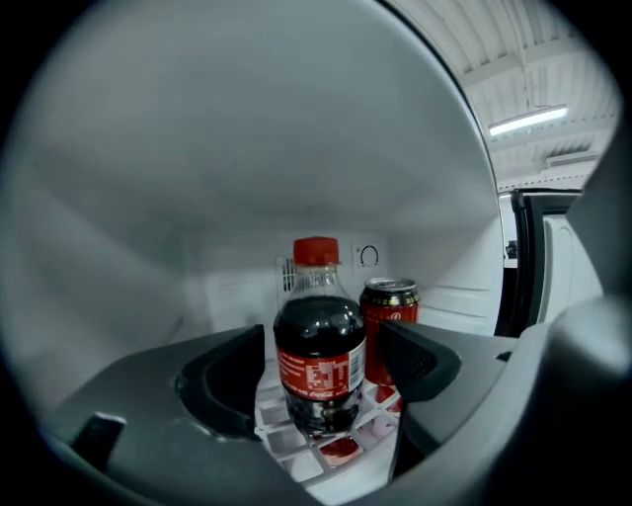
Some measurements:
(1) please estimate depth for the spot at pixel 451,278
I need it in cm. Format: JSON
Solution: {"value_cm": 18.0}
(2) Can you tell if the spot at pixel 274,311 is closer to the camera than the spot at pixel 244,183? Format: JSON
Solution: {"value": false}
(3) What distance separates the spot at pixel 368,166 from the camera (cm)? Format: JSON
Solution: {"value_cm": 6.2}
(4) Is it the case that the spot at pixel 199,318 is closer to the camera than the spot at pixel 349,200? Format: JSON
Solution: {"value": false}
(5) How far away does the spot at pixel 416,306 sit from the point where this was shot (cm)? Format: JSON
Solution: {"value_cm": 11.9}
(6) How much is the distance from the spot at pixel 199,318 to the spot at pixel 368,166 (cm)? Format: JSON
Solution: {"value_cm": 22.3}
